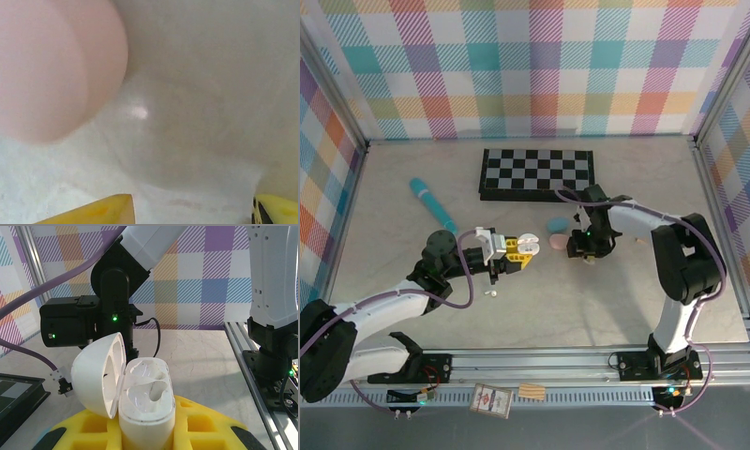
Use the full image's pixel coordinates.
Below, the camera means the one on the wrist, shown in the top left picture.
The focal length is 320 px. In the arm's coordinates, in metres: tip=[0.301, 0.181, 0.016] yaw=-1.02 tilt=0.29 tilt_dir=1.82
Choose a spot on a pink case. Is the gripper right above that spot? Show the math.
Pink case: at (13, 49)
Going straight down, the gripper lands at: (198, 196)
Offset right in the picture: about -0.033 m
Offset up in the picture: about 0.051 m
Picture right, in the arm's axes = (cos(yaw), sin(yaw)) = (cos(-1.02), sin(-1.02)) = (0.523, -0.852)
Picture up, in the arm's axes = (-sin(yaw), cos(yaw)) = (0.852, 0.523)
Move = offset right * picture right + offset up * picture up = -0.033 * (0.523, -0.852) + 0.051 * (0.852, 0.523) = (0.026, 0.055) m
Target = tip + move = (0.301, 0.181) + (0.026, 0.055) = (0.327, 0.236) m
Distance to move = sqrt(0.026^2 + 0.055^2) = 0.061 m
Lined up (within 0.02 m)? 0.061 >= 0.02, so no
